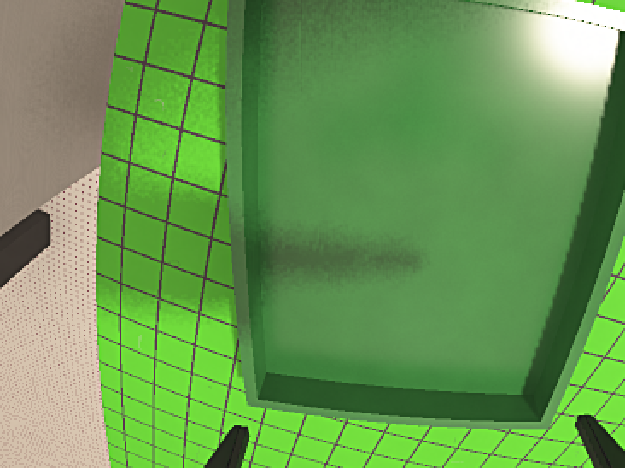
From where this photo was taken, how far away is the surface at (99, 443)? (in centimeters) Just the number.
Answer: 186.6
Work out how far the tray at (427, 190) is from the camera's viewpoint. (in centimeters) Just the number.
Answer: 20.3
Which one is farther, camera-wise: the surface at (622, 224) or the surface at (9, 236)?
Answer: surface at (9, 236)
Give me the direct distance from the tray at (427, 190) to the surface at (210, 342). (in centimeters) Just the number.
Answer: 15.1
